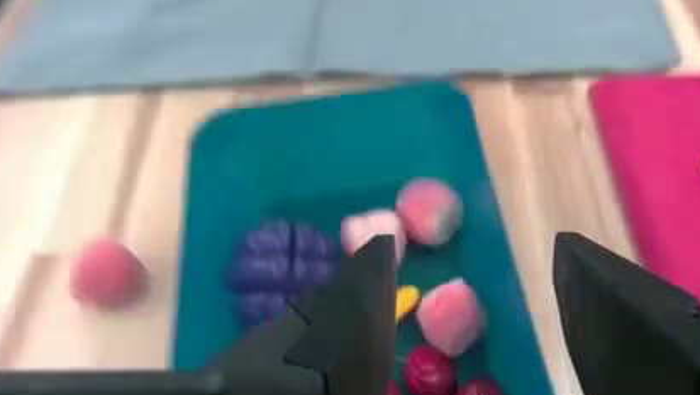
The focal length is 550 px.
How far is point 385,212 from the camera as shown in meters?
0.26

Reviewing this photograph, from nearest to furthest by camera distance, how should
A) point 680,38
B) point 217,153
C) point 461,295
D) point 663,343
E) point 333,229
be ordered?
point 663,343 < point 461,295 < point 217,153 < point 333,229 < point 680,38

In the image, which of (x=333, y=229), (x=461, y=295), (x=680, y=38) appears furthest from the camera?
(x=680, y=38)

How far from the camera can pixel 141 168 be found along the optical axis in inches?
13.11

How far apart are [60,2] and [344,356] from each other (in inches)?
17.58

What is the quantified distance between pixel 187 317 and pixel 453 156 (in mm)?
136

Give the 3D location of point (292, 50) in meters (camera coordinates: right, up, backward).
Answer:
(-0.037, 0.097, -0.367)

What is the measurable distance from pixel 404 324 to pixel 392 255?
0.531 feet

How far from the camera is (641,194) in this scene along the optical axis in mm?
271

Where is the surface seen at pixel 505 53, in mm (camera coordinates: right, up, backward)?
(100, 92, -341)

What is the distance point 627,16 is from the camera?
343 mm

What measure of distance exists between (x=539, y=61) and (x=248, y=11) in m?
0.20

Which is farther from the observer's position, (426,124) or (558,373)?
(426,124)

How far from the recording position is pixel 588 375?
0.09 meters

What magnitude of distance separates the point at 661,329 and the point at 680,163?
25.8 cm

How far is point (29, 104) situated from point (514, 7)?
1.055 ft

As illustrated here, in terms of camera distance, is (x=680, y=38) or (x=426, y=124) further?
(x=680, y=38)

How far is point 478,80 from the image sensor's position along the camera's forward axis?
0.34 metres

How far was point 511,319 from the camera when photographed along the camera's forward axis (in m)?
0.23

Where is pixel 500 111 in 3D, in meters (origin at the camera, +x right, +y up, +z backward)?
(0.090, 0.052, -0.320)

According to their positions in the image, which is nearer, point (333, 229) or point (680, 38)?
point (333, 229)

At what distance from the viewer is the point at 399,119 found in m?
0.27

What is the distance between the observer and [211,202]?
254 millimetres
